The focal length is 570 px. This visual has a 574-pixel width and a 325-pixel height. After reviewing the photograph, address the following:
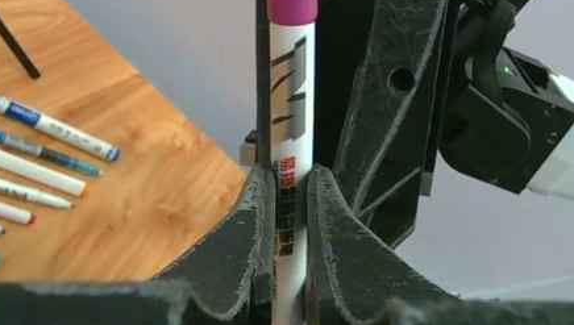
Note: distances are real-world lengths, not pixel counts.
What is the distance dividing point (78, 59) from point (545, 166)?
497 millimetres

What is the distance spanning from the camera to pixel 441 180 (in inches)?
27.89

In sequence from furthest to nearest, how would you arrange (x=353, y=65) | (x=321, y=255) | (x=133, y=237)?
(x=133, y=237) → (x=353, y=65) → (x=321, y=255)

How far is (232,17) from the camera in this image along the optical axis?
27.07 inches

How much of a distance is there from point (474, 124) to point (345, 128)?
0.126 meters

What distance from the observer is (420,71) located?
18.0 centimetres

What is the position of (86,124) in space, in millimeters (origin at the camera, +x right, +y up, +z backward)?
(-198, 38, -563)

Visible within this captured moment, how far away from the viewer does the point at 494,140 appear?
0.928ft

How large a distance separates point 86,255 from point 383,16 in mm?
367

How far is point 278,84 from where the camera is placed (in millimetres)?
128

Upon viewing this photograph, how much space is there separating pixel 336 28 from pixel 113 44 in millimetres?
604

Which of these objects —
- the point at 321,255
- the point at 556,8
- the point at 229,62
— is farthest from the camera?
the point at 229,62

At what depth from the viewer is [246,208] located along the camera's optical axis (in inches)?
4.39

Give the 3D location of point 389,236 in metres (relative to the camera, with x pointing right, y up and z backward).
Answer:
(0.038, -0.027, -0.211)

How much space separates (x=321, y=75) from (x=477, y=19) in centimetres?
11.3

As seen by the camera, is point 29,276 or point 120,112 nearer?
point 29,276

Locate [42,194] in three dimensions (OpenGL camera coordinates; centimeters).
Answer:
(-19.6, -2.5, -46.4)

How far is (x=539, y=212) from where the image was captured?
695 millimetres

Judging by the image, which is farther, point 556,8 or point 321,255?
point 556,8

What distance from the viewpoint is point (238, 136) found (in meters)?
0.742

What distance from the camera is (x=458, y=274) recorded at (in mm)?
752

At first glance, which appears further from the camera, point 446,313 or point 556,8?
point 556,8

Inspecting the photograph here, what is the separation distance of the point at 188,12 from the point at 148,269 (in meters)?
0.340
